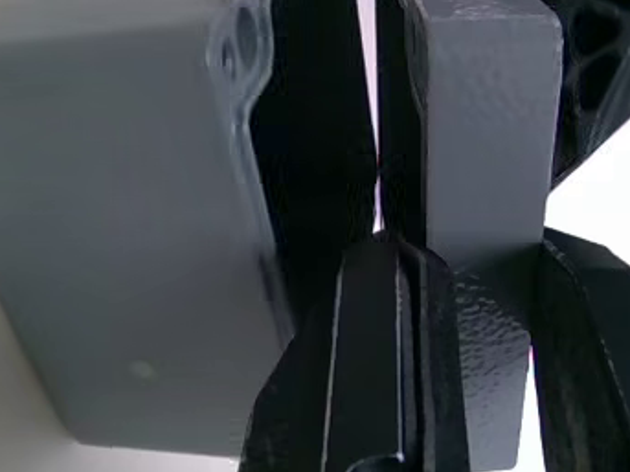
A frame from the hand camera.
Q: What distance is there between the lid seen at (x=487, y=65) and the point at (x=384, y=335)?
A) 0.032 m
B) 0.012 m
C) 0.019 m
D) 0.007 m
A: A) 0.032 m
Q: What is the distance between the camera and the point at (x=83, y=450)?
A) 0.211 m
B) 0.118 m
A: B) 0.118 m
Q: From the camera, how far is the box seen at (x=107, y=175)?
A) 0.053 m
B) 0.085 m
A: B) 0.085 m
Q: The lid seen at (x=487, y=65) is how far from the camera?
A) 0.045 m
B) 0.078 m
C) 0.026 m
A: B) 0.078 m
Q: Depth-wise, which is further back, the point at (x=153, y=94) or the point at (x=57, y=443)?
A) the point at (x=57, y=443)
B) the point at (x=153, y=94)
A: A) the point at (x=57, y=443)
